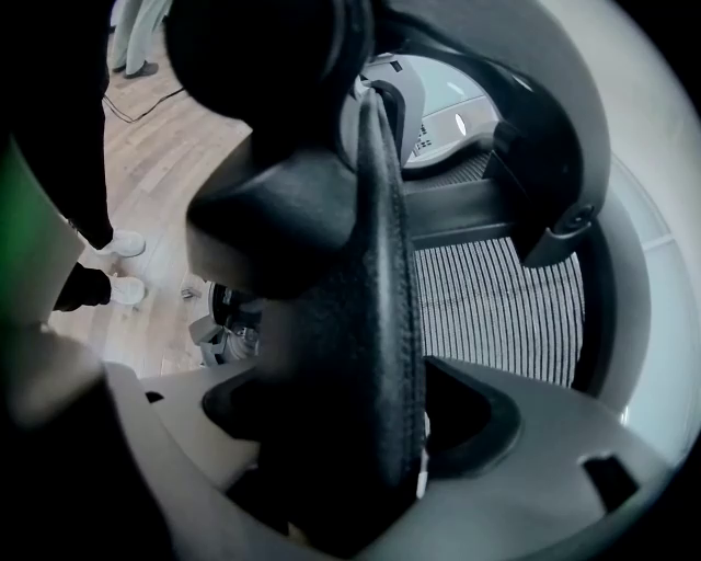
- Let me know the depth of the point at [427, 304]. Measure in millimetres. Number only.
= 693
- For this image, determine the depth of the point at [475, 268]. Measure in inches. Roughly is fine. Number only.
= 24
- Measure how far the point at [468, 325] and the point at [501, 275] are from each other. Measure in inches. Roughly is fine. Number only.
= 10
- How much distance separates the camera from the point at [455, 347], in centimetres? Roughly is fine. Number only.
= 57
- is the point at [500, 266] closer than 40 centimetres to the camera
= no
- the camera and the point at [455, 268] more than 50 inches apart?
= no
